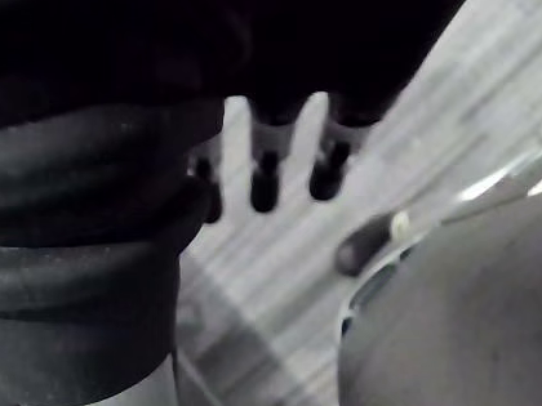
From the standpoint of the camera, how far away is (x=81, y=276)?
5.6cm

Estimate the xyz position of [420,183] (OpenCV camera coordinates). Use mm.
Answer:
(206, -26, 562)

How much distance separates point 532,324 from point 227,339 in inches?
22.04

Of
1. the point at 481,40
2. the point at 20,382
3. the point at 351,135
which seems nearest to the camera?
the point at 20,382

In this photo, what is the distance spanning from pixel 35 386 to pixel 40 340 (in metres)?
0.011

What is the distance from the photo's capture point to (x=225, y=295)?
0.619 m

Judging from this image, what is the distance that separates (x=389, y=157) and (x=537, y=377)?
0.497 m

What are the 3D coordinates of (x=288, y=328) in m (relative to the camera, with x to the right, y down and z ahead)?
(0.027, 0.194, 0.592)

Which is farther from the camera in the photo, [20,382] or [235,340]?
[235,340]

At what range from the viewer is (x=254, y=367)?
1.970 feet

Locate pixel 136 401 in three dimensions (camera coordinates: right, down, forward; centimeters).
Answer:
(-2.7, 4.0, 7.3)

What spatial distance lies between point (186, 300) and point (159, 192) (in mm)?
608

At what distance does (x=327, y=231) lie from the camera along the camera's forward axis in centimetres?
58.7

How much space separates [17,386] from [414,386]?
0.107 metres

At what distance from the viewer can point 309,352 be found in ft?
1.910

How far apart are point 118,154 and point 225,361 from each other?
0.624 meters

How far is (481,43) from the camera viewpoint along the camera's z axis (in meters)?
0.550

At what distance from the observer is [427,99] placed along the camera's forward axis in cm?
56.4

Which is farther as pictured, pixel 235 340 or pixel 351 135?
pixel 235 340

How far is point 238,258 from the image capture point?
617mm

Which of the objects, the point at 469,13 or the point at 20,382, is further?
the point at 469,13

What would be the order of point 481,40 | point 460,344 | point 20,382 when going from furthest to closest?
point 481,40 → point 460,344 → point 20,382

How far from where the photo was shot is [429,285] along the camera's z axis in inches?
5.53
